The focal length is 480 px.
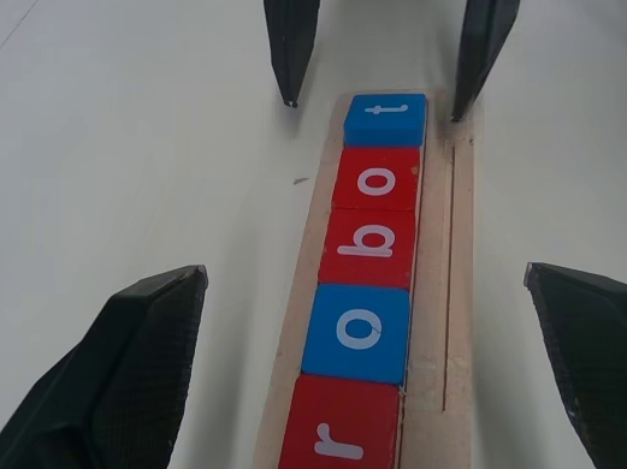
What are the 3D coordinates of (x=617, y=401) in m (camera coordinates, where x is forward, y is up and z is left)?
(0.071, -0.026, -0.047)

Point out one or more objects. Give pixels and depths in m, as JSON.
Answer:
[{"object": "wooden tray", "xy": [455, 344], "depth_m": 0.140}]

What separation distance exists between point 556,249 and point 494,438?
2.62 inches

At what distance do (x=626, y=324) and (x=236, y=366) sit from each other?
117 mm

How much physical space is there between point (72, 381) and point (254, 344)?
98 mm

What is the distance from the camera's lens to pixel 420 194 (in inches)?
6.83

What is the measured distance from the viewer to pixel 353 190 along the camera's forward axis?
175 mm

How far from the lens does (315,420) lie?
0.132m

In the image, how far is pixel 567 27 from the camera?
21.4cm

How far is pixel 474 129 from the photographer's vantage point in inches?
7.54

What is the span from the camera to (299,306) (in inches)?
6.23

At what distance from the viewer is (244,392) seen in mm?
151

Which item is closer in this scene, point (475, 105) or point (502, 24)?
point (502, 24)

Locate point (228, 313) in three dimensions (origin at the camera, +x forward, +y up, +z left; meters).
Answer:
(0.168, -0.028, 0.030)

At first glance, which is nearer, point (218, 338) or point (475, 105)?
point (218, 338)

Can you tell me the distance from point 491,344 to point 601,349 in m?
0.070

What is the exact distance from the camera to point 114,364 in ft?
0.218

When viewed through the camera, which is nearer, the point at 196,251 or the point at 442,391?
the point at 442,391
